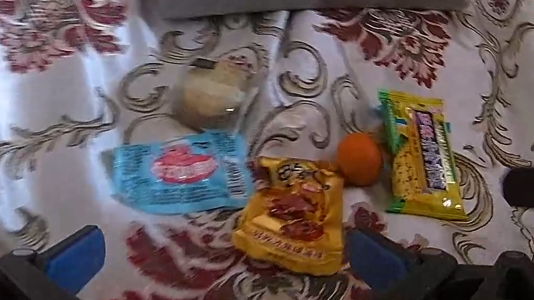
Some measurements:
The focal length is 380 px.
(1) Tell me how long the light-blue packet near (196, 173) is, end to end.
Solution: 89 millimetres
